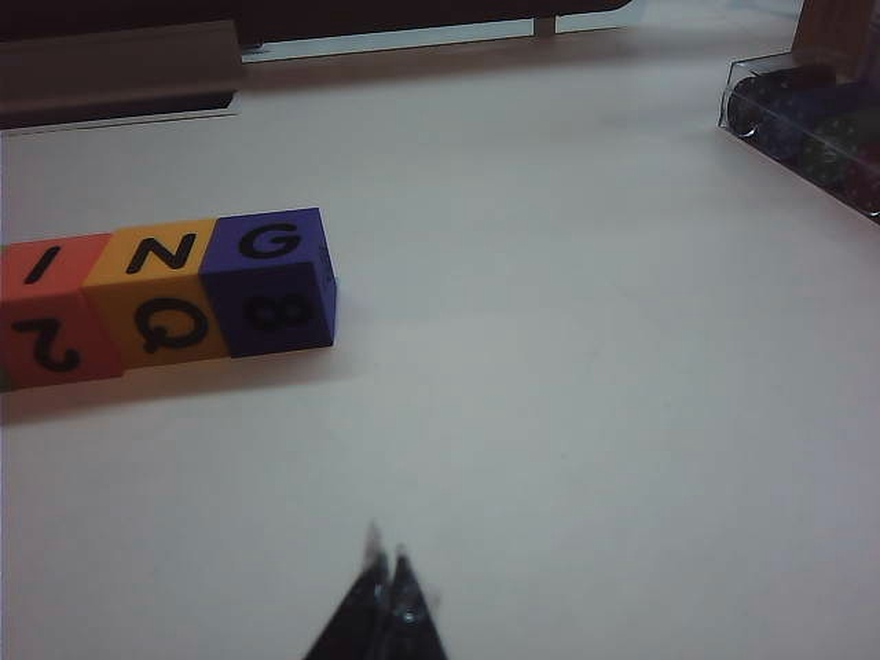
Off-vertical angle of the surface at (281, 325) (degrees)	0
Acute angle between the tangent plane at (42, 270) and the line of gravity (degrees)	89
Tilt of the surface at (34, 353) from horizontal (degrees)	89
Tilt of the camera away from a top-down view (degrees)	51
